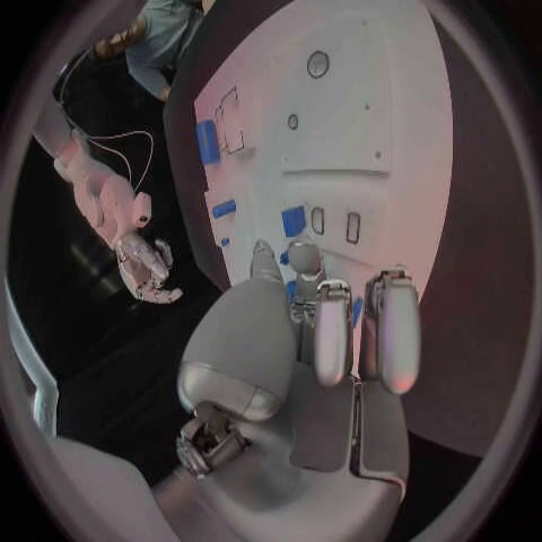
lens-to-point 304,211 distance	15.4 centimetres
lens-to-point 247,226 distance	22.7 centimetres
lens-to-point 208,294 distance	100.9 centimetres
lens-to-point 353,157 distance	10.0 centimetres
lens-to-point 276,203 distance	17.7 centimetres
